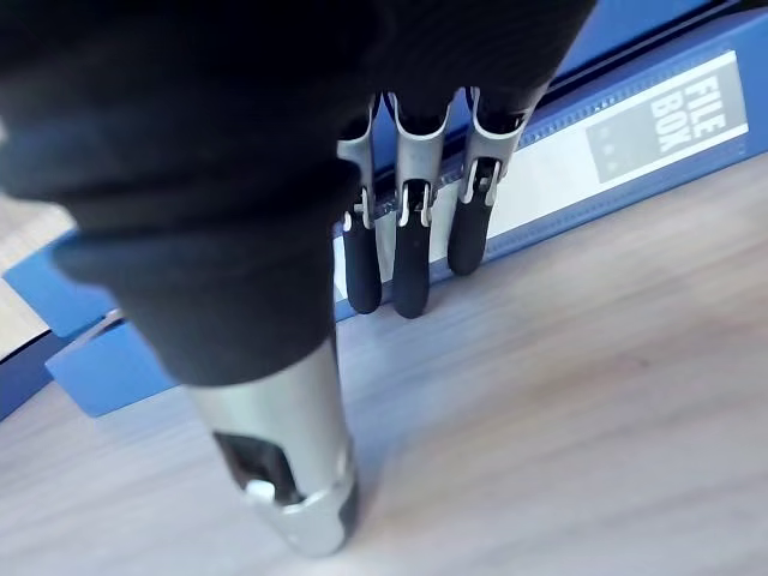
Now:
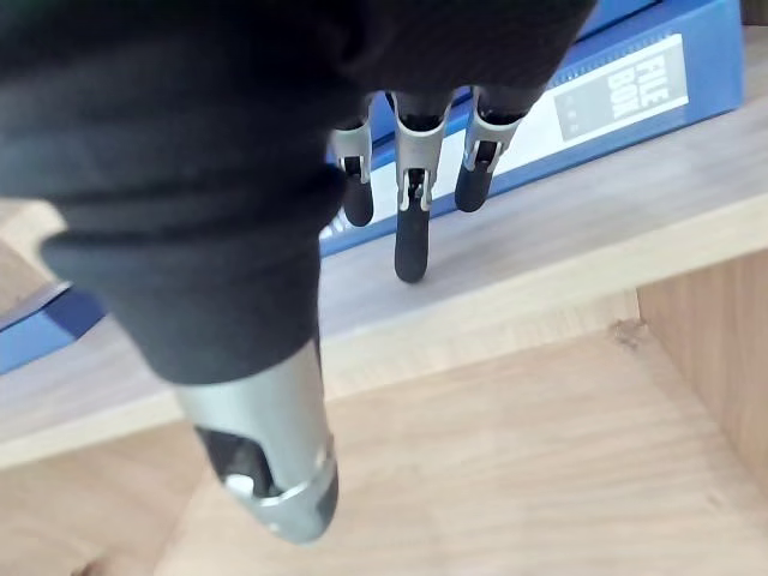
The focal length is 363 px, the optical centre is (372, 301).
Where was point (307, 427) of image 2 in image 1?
on the gripper
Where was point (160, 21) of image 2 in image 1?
on the gripper
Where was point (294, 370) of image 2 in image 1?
on the gripper
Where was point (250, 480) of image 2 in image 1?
on the gripper
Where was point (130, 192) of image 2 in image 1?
on the gripper
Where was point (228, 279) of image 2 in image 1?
on the gripper
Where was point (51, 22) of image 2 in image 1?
on the gripper
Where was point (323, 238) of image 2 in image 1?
hidden
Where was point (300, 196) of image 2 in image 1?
on the gripper
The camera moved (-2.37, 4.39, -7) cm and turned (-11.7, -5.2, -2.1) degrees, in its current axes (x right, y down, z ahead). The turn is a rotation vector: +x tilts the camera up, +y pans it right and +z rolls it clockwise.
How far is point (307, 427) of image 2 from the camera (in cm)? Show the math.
Match in image 1: it moves with the camera, so can't triangulate
Depth: about 7.2 cm
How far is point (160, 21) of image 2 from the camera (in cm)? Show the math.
Match in image 1: it moves with the camera, so can't triangulate
Depth: about 3.8 cm
